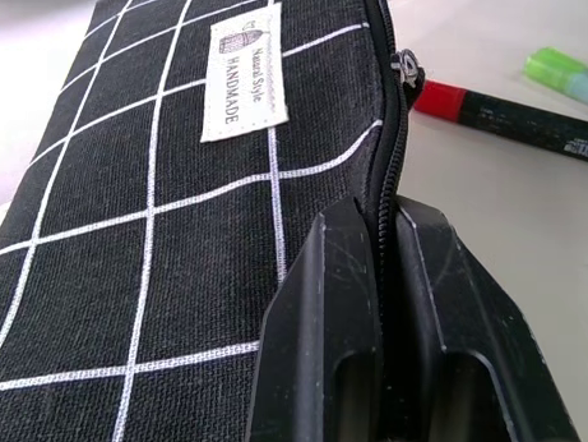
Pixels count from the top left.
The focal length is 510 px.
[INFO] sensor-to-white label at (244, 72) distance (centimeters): 15.6
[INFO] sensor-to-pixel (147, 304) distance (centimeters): 12.1
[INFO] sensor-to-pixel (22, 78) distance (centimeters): 27.4
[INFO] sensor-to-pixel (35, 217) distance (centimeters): 15.9
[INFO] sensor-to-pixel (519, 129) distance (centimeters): 23.9
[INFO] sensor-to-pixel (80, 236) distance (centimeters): 14.4
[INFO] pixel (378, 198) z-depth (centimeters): 9.3
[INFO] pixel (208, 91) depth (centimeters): 15.8
